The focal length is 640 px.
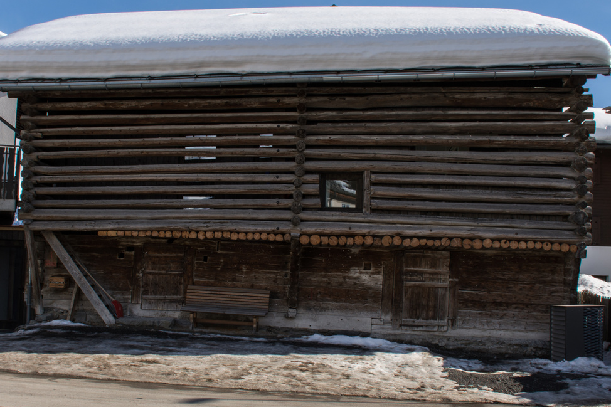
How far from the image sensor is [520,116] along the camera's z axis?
42.0ft

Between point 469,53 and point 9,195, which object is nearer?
point 469,53

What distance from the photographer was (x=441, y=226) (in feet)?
40.1

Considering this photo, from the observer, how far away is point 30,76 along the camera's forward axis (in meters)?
12.8

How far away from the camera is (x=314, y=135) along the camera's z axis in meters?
12.8

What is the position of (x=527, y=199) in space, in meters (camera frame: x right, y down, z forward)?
(4.19, -0.08, 12.26)

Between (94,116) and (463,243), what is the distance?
315 inches

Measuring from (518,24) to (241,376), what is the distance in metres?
8.64

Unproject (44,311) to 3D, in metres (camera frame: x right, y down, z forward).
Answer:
(-5.67, 2.34, 13.53)

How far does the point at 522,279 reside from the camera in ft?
42.0

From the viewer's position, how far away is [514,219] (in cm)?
1233

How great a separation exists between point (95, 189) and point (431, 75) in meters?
7.10

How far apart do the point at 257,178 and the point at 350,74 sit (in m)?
2.71

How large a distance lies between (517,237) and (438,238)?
141 cm

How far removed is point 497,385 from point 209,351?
4.69 meters

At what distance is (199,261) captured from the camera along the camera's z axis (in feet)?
43.5

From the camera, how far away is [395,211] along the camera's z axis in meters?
12.7

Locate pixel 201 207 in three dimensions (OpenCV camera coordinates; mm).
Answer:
(-2109, 78, 12813)

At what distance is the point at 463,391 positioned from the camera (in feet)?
29.1
